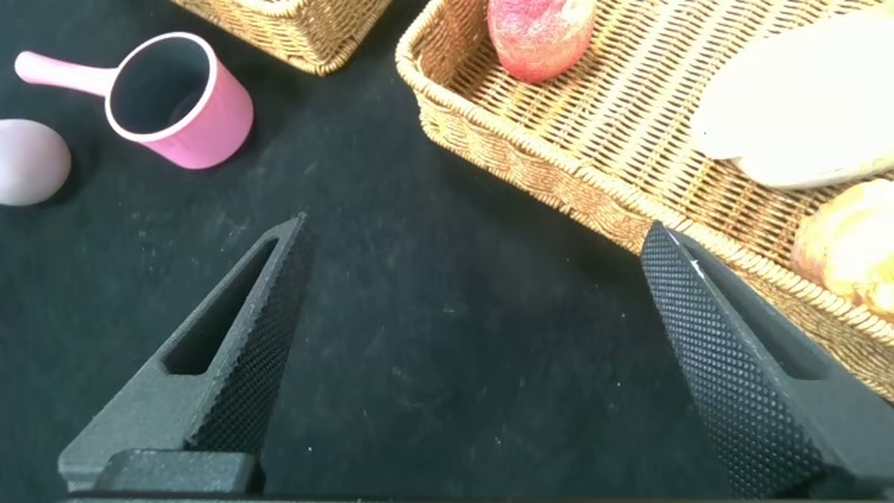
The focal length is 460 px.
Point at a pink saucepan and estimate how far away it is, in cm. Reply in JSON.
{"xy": [178, 102], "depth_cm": 37.2}
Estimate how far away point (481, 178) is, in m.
0.312
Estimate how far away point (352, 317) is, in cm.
30.2
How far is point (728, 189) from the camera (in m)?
0.275
